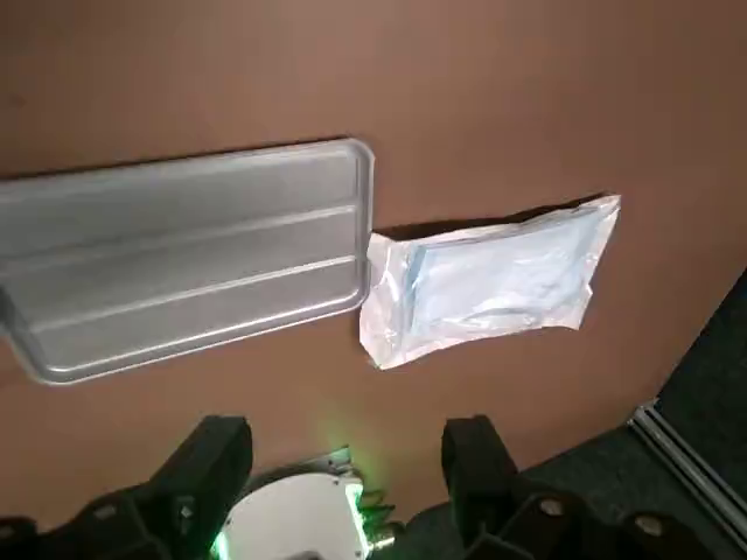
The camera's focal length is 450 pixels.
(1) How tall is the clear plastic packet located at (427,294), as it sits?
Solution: 0.036 m
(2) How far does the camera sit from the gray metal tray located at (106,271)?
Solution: 0.279 m
